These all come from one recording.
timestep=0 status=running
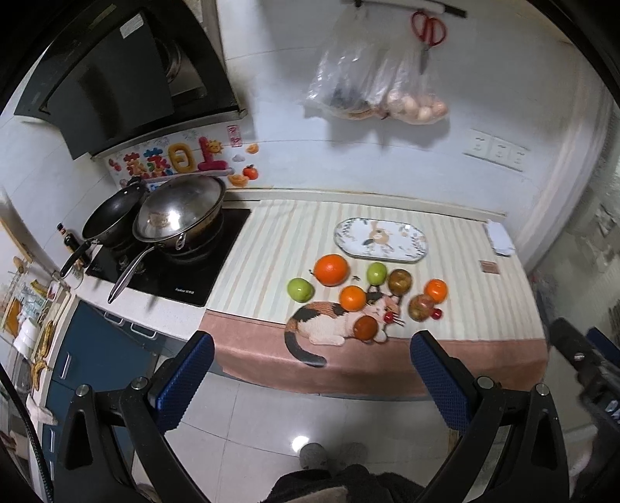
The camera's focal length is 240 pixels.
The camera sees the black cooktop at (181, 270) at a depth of 640 mm.
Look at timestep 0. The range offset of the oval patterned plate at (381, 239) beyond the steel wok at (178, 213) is 122 mm.
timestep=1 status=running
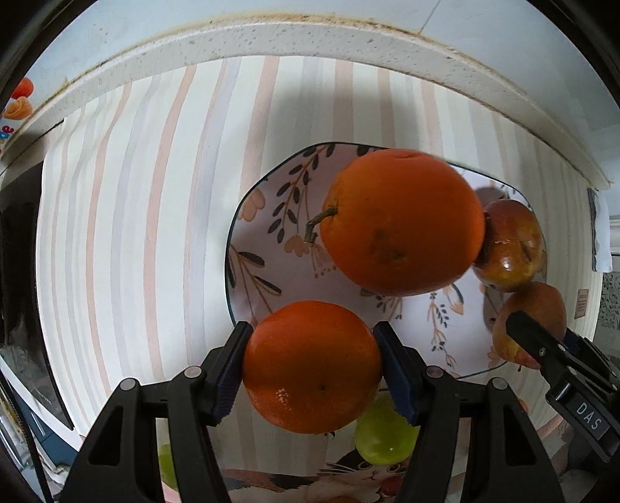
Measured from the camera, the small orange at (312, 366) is 82 mm away.
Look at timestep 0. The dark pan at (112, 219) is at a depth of 737 mm.
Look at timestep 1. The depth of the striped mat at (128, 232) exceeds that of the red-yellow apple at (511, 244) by 44 mm.
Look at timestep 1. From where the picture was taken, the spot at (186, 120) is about 147 mm away.
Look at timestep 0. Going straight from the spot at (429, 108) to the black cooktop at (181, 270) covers 820 mm.
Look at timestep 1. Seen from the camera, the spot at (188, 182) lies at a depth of 150 mm.
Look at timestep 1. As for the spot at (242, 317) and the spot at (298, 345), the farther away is the spot at (242, 317).
